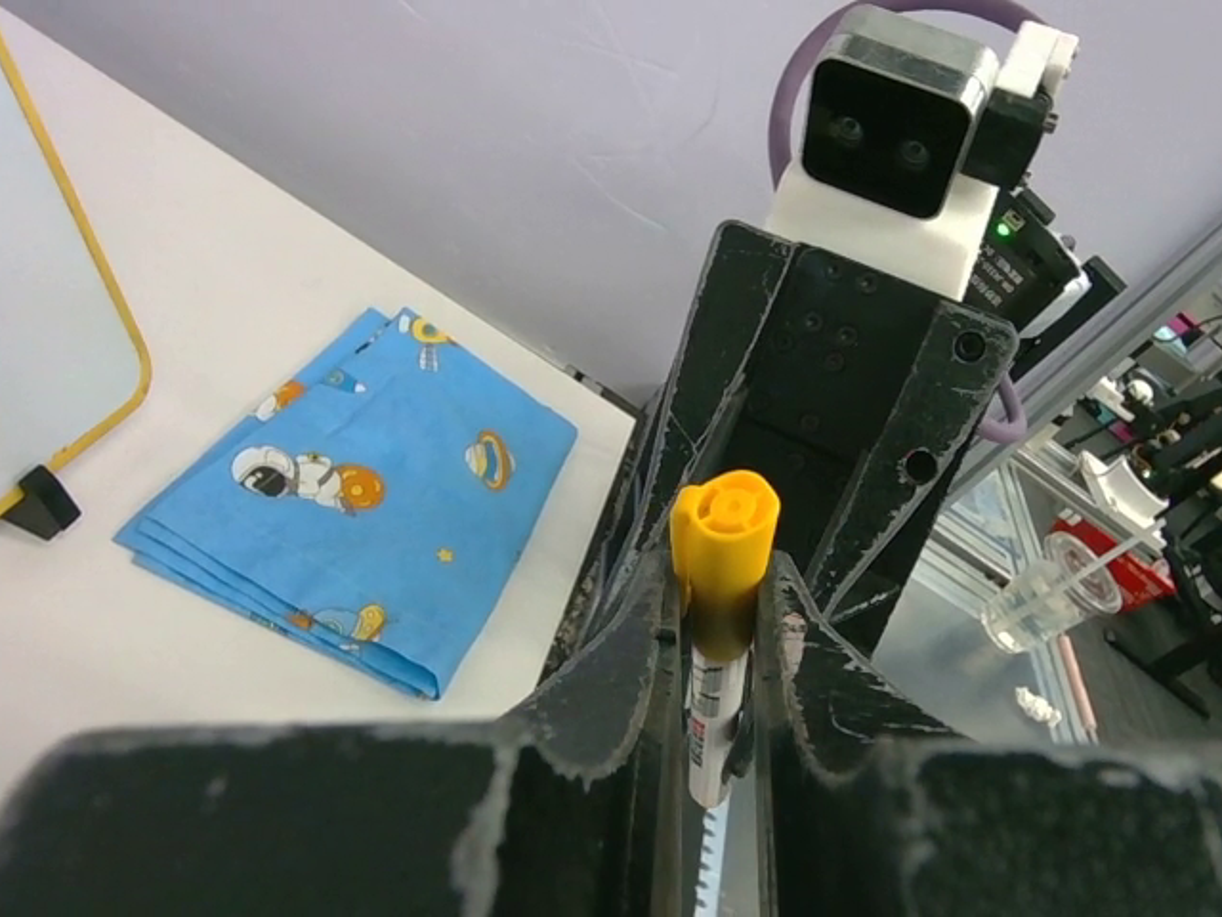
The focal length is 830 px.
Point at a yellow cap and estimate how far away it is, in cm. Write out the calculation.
Location: (728, 511)
Edge pixels: (672, 552), (765, 573)
Apparent size = sqrt((765 - 672)^2 + (573 - 552)^2) = 95 px
Physical size: about 1.4 cm
Depth = focal length * physical size / apparent size = 830 * 1.4 / 95 = 12.2 cm
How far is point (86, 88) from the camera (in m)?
0.608
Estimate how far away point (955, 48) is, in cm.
20.0
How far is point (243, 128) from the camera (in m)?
0.716
